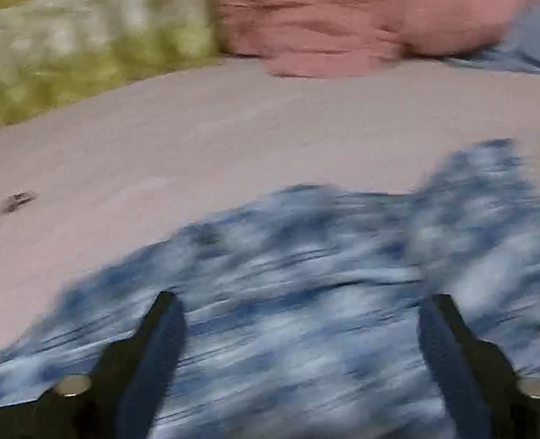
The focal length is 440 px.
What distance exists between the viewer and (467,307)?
27.6cm

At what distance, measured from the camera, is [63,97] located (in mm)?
1054

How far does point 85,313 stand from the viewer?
0.324m

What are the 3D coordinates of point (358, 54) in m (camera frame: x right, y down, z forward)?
(0.187, -0.350, 0.870)

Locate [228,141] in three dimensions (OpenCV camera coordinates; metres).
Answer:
(-0.064, -0.116, 0.649)

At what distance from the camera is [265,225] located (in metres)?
0.373

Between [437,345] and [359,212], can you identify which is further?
[359,212]

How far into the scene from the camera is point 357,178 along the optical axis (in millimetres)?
491

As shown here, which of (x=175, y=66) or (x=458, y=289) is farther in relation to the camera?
(x=175, y=66)

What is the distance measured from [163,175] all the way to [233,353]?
14.21 inches

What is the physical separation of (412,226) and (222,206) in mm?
221

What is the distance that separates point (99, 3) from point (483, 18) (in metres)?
0.923

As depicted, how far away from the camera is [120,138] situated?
0.749 meters

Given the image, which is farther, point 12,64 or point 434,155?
point 12,64

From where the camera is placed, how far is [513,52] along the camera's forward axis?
72.4cm

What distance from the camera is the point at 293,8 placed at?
3.111ft

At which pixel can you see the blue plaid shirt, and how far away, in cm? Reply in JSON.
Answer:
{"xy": [338, 350], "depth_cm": 26.8}

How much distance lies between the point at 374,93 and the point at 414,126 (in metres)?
0.170
